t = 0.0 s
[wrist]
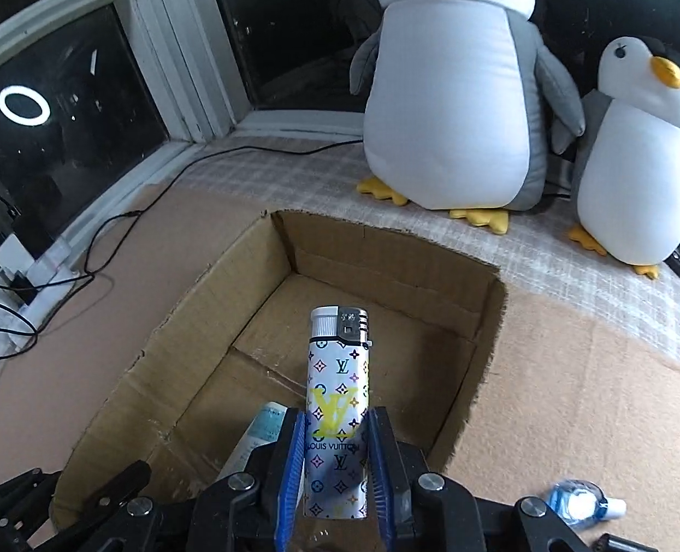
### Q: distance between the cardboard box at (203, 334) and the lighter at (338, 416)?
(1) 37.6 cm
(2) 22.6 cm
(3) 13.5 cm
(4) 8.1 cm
3

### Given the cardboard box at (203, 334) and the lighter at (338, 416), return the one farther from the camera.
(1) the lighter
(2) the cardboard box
2

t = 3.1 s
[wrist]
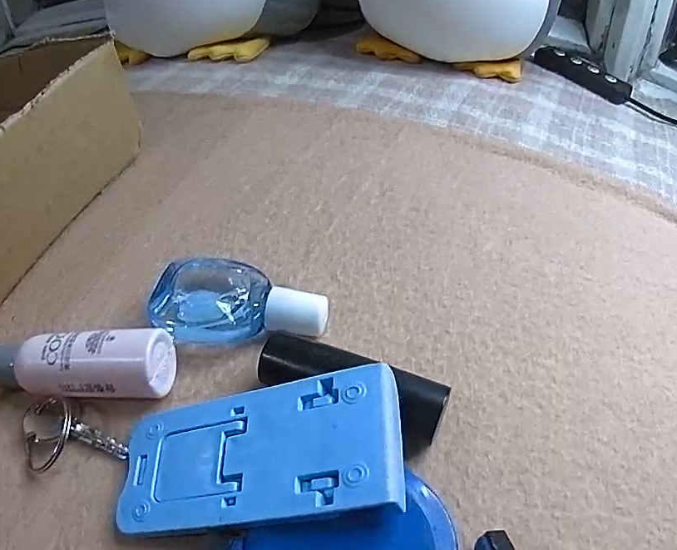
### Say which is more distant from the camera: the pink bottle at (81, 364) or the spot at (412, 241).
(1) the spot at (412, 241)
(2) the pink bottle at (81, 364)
1

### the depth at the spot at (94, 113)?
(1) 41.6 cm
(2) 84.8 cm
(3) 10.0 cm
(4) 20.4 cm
4

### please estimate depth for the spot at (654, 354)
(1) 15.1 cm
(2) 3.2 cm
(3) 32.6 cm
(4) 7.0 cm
1

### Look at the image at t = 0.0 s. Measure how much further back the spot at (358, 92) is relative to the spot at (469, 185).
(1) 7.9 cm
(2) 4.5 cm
2

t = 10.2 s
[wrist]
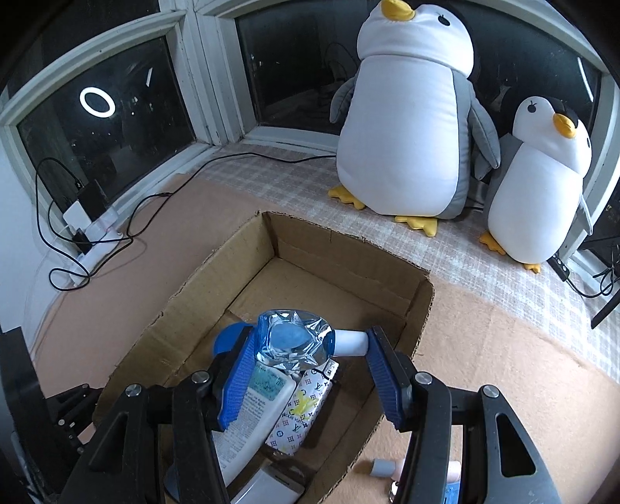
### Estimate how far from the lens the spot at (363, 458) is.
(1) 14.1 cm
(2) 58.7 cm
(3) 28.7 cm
1

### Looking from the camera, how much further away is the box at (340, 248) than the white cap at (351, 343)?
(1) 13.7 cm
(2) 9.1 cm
2

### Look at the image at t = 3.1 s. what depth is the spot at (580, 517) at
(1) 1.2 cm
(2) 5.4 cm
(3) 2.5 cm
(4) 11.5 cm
4

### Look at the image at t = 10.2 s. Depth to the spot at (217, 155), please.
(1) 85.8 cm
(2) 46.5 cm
2

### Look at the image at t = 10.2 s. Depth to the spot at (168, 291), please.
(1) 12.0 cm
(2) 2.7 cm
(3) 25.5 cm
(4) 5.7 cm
3

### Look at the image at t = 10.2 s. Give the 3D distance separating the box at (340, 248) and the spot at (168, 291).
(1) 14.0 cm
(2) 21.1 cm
2

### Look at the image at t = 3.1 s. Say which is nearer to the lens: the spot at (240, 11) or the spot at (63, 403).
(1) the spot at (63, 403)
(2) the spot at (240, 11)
1

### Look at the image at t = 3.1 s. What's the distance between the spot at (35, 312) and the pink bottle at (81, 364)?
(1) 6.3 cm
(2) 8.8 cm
1

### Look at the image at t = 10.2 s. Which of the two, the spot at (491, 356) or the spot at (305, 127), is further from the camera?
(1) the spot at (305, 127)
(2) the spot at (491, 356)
1

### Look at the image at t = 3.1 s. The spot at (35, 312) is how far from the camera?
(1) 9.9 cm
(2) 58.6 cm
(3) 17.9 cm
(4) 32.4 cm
3

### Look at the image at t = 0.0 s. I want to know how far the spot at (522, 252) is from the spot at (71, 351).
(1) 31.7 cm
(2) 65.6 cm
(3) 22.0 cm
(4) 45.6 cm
4

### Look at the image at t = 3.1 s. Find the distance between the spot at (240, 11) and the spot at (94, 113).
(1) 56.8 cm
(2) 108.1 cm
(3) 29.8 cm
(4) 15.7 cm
4

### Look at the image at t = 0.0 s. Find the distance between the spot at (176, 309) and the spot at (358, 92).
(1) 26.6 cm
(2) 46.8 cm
1

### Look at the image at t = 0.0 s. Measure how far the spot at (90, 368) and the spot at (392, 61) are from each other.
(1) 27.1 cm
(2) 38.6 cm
2

